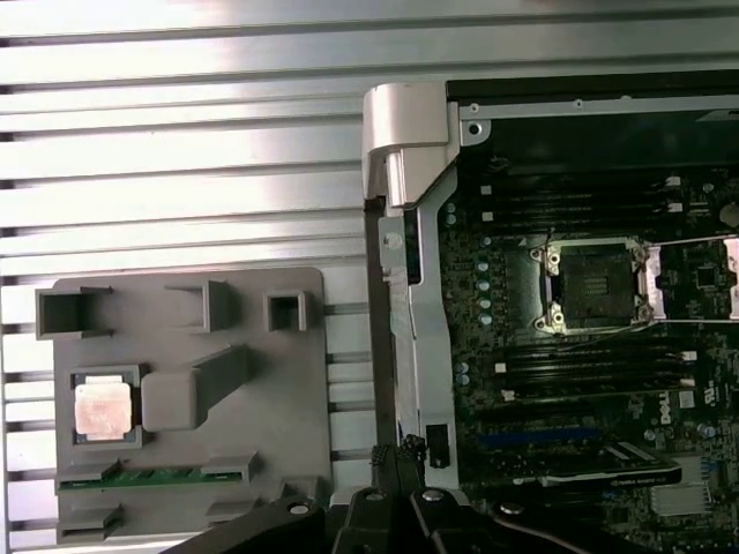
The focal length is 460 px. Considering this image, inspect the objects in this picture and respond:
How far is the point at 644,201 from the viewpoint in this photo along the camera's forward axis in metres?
0.360

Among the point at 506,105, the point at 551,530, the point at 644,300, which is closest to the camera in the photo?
the point at 551,530

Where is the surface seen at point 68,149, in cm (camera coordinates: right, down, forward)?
(-24.9, -11.1, 37.7)

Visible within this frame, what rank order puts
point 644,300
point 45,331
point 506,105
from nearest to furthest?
point 506,105 < point 45,331 < point 644,300

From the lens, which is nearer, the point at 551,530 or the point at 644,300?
the point at 551,530

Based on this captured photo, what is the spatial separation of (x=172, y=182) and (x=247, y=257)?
0.088 m

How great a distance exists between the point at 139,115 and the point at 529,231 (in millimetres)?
333

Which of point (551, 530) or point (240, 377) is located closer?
point (551, 530)

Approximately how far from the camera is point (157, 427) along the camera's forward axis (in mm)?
228

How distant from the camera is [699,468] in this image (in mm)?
353

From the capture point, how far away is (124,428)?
35.0 cm

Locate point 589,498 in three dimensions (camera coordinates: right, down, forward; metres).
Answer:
(0.172, 0.167, 0.353)

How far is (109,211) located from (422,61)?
0.946 feet

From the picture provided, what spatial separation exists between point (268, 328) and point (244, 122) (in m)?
0.176

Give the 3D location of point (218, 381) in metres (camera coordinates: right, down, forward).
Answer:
(-0.096, 0.063, 0.294)

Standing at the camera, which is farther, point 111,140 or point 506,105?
point 111,140

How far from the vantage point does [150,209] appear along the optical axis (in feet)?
1.232

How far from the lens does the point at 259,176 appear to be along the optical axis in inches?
14.87

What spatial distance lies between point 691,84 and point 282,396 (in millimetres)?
327

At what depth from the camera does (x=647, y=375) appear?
355 millimetres

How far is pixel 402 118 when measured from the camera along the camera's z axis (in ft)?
0.690

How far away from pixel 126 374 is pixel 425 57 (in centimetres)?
35.3

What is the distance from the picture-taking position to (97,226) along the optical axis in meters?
0.377
